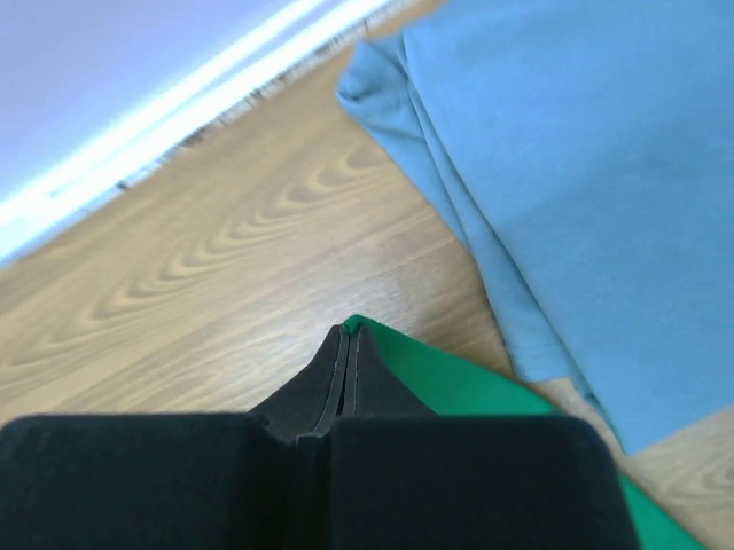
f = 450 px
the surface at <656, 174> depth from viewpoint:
19.1 centimetres
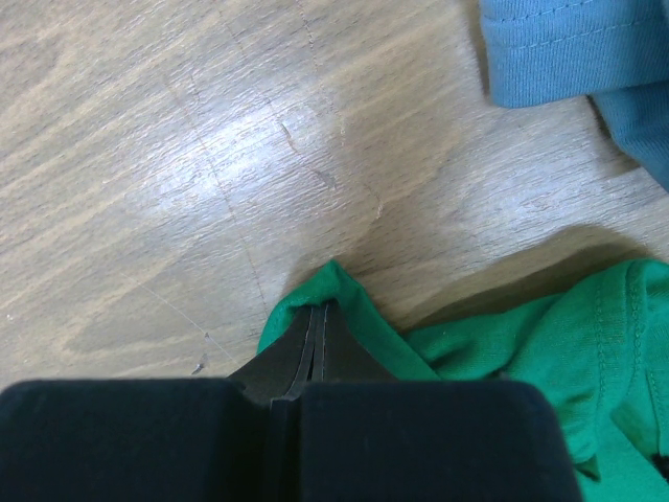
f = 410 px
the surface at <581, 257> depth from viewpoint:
13.0 centimetres
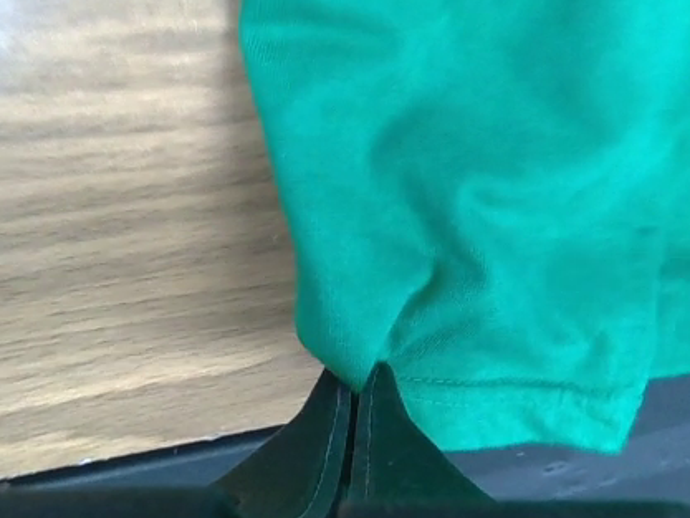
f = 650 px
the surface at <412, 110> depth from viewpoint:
14.1 centimetres
